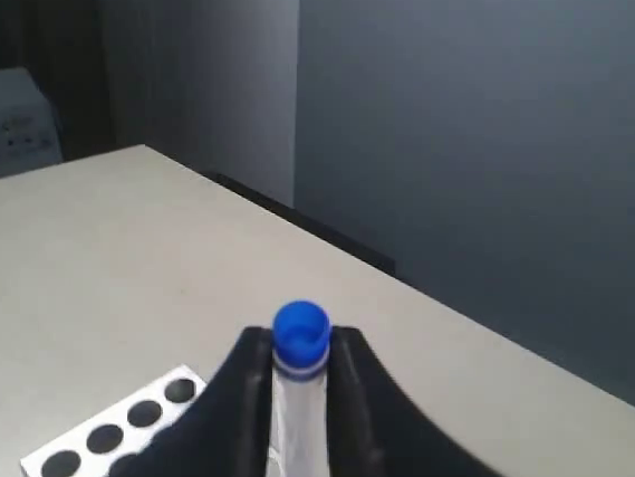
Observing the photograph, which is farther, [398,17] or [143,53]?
[143,53]

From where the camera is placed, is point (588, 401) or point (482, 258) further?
point (482, 258)

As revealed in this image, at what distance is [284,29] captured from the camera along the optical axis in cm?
107.8

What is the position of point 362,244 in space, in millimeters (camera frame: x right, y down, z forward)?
(90, 11, 1106)

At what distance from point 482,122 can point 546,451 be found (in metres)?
0.503

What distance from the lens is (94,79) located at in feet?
5.761

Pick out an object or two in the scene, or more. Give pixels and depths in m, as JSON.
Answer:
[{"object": "rack", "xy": [116, 432], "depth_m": 0.329}]

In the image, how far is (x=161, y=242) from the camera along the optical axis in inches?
26.83

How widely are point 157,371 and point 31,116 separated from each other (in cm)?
130.2

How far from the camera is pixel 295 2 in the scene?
1.031 meters

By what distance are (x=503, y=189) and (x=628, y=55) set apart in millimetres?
243

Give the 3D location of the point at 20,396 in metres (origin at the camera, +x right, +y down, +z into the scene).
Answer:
(-0.245, 0.130, 0.458)

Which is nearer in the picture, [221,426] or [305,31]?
[221,426]

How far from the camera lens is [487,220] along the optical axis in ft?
2.839

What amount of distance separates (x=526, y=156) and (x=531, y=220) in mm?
94

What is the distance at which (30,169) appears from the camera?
156.5 centimetres

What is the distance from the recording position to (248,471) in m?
0.073

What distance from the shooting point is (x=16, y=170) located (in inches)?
60.38
